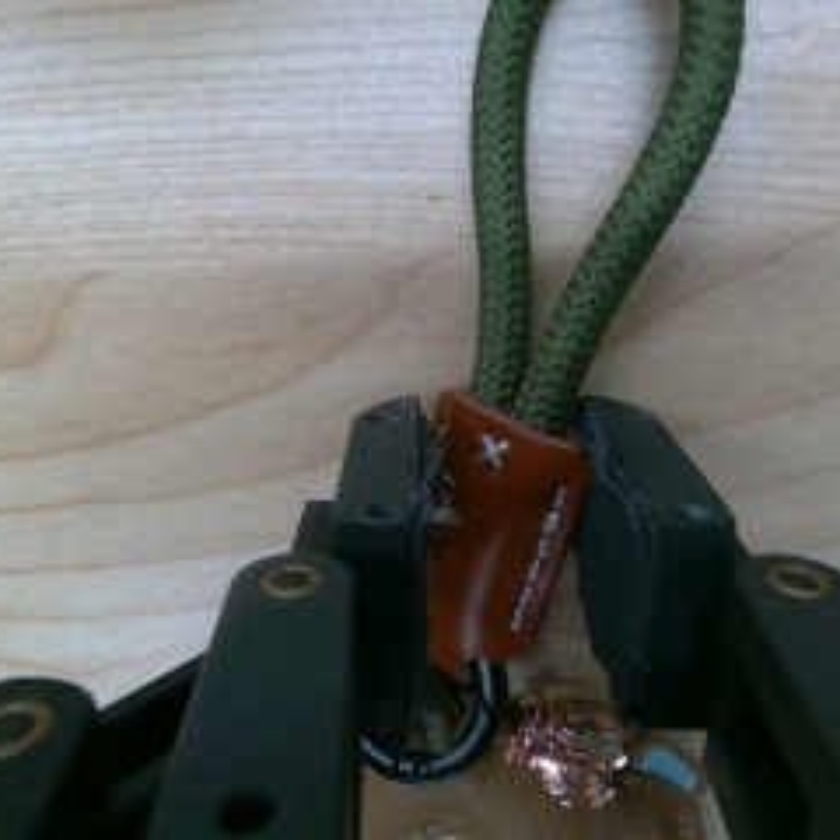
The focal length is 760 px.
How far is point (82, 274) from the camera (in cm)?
11.5
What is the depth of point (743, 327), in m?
0.104
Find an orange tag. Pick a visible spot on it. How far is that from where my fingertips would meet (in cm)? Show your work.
Where the fingertips would meet: pixel (499, 463), depth ≈ 11.2 cm
Orange tag: pixel (509, 488), depth ≈ 8.4 cm
Ahead = object depth − fingertip depth = 8.4 − 11.2 = -2.8 cm
Right of the fingertips ≈ -0.1 cm
Down from the fingertips ≈ 0.1 cm
Total distance = √(ahead² + right² + down²) = √((-2.8)² + (-0.1)² + 0.1²) = 2.8 cm
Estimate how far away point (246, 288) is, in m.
0.112
